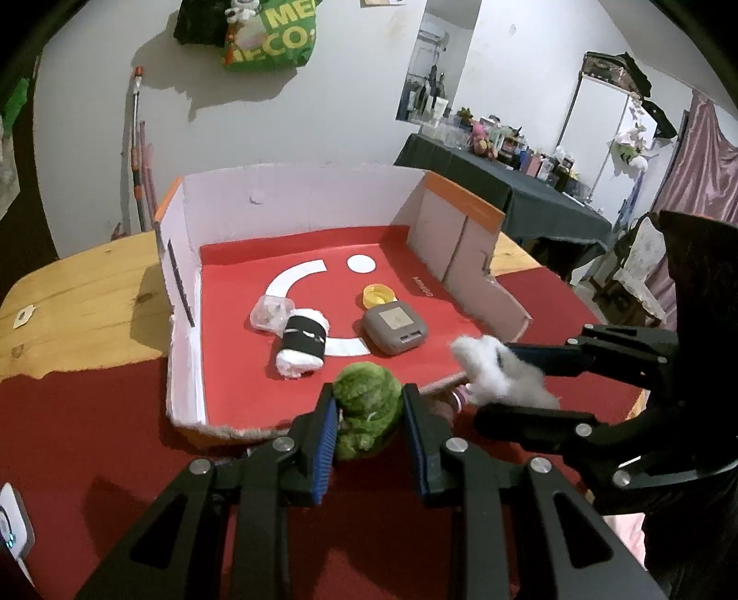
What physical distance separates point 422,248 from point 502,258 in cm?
18.4

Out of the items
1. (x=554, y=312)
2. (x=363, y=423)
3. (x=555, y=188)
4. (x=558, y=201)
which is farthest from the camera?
(x=555, y=188)

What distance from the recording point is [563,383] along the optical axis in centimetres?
25.6

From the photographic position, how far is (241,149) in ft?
3.544

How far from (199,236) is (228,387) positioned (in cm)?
17.0

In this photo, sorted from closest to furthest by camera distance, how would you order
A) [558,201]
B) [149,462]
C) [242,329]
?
1. [149,462]
2. [242,329]
3. [558,201]

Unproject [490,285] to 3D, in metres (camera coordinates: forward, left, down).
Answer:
(0.267, -0.122, -0.035)

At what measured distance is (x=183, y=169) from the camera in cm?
100.7

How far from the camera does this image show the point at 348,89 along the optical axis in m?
1.063

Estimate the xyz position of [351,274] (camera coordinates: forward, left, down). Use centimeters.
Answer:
(31.3, 2.0, -5.0)

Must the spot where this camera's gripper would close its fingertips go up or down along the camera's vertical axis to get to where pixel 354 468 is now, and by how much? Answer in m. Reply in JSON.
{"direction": "down", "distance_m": 0.063}

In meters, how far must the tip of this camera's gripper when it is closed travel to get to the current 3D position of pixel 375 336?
0.106

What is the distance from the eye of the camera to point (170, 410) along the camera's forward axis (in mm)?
119

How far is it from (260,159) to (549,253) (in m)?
1.841

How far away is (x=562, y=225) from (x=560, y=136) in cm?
124.0

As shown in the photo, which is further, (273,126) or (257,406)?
(273,126)

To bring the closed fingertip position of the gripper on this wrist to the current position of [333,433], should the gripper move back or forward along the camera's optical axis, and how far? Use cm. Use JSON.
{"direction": "back", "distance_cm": 3.3}

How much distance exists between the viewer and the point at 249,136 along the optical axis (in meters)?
1.054

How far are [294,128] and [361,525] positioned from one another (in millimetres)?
1489

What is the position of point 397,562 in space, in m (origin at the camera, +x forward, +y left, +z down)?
(0.126, -0.017, 0.149)

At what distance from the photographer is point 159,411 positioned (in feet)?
0.530

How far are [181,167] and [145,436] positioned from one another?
1.396 m

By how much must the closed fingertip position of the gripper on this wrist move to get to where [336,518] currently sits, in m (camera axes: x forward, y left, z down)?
(0.012, 0.021, 0.088)

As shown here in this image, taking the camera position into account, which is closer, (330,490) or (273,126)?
(330,490)

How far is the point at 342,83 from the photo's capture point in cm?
102.8

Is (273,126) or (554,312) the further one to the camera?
(273,126)

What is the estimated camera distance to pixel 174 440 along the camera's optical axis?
0.151 metres
